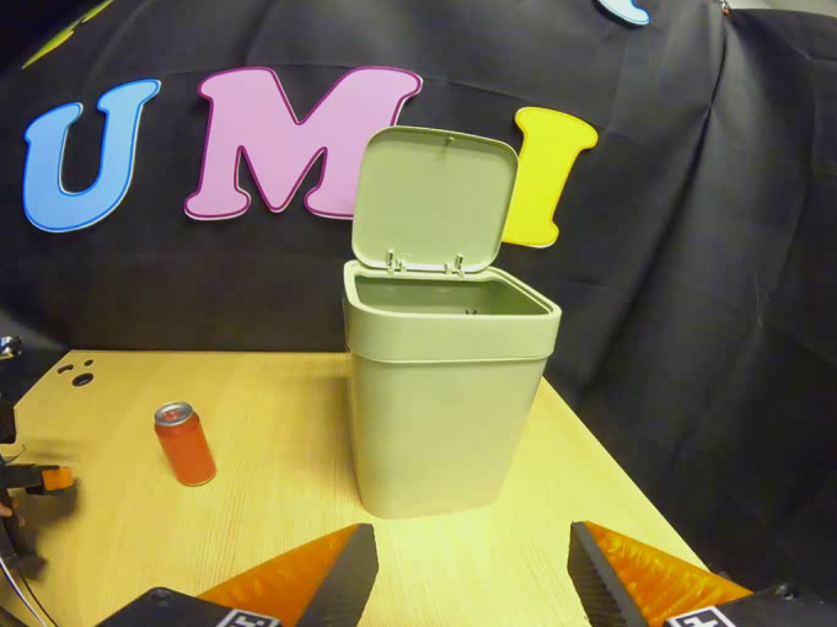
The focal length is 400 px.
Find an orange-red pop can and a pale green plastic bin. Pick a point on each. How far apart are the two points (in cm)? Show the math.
Orange-red pop can: pixel (178, 427), depth ≈ 37.2 cm
Pale green plastic bin: pixel (451, 328), depth ≈ 34.2 cm
Difference in the image plane ≈ 35.4 cm
Depth difference = 37.2 - 34.2 = 3.0 cm
Straight-line distance = √(difference in the image plane² + depth difference²) = √(35.4² + 3.0²) = 35.5 cm
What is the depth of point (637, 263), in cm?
80.6
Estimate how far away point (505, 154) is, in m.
0.431
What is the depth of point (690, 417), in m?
0.805
